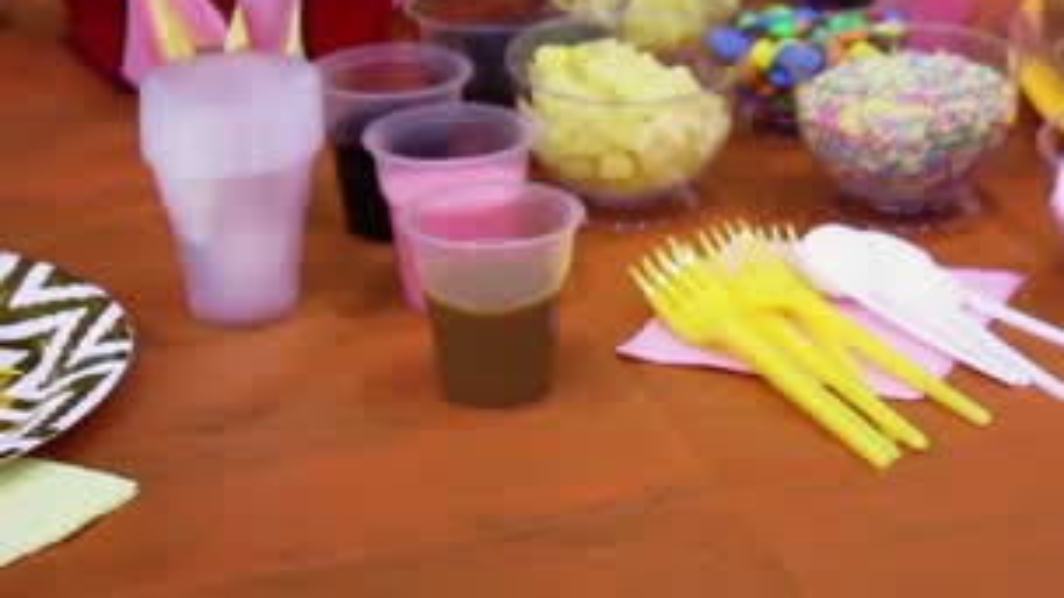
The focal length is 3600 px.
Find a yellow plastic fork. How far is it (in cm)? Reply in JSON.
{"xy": [838, 323], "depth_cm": 130.4}
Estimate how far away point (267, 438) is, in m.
1.25
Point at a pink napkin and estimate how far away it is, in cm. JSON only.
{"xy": [887, 386], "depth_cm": 128.4}
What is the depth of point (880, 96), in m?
1.42
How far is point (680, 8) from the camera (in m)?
1.53
